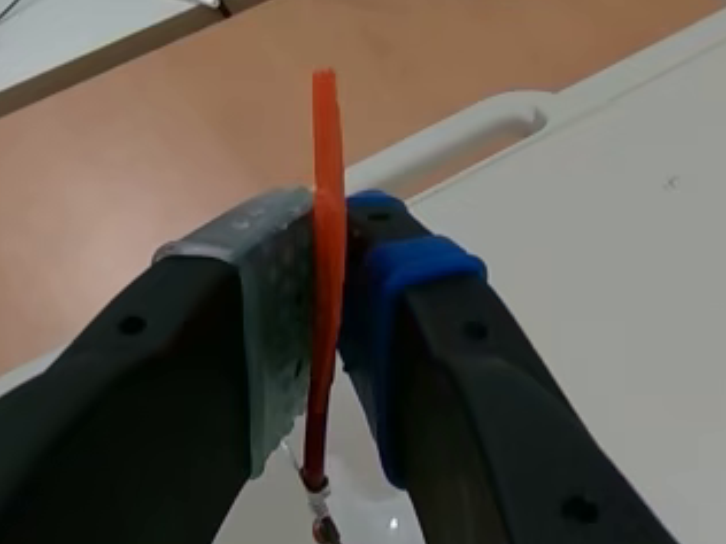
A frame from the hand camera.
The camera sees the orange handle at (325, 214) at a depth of 11.8 cm.
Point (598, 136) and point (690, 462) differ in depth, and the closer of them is point (690, 462).
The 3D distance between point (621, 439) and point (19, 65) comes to 71.8 cm.
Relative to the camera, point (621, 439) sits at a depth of 29.9 cm.
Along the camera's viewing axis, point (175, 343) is 8.9 cm out.
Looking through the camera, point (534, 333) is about 32.8 cm away.
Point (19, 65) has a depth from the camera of 83.8 cm.
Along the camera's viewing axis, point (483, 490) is 7.1 cm out.
